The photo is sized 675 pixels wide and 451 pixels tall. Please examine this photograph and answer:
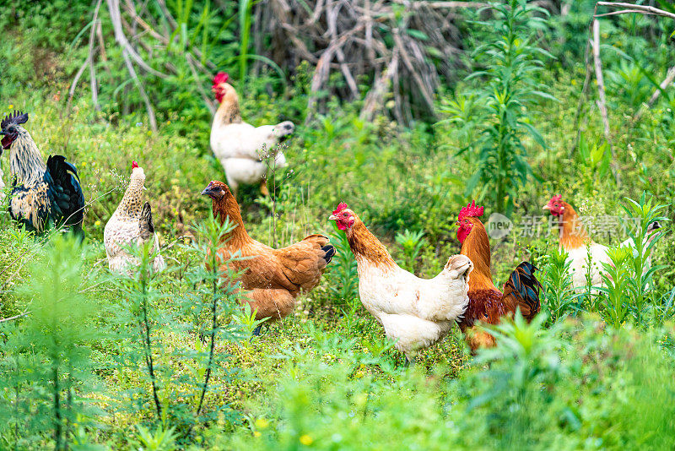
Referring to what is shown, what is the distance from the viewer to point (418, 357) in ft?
24.1

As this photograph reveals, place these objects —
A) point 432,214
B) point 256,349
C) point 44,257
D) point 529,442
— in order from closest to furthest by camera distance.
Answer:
point 529,442 < point 44,257 < point 256,349 < point 432,214

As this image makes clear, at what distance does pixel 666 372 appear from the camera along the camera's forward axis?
4777 mm

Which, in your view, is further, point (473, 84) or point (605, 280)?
point (473, 84)

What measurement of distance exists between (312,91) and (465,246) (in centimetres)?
677

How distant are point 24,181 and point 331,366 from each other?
12.2 feet

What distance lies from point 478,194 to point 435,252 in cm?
93

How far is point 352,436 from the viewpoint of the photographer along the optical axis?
3789 mm

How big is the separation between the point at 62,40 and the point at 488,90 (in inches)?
288

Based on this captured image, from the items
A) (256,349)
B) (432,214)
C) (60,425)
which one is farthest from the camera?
(432,214)

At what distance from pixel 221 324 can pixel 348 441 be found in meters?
3.47

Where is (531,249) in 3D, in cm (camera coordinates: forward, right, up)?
(842, 146, -18)

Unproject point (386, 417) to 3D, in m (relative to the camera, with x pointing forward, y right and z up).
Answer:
(4.46, 0.19, -0.76)

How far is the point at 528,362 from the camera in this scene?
4.44 metres

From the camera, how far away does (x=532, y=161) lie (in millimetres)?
11844

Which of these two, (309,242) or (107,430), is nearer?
(107,430)

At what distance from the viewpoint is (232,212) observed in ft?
26.0

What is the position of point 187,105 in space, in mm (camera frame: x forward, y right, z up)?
(13477, -1801, 1446)

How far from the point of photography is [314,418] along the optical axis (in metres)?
4.58

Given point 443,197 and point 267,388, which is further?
point 443,197

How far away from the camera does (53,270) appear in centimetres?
454

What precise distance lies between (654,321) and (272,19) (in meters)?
9.63

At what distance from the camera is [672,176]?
9562 mm
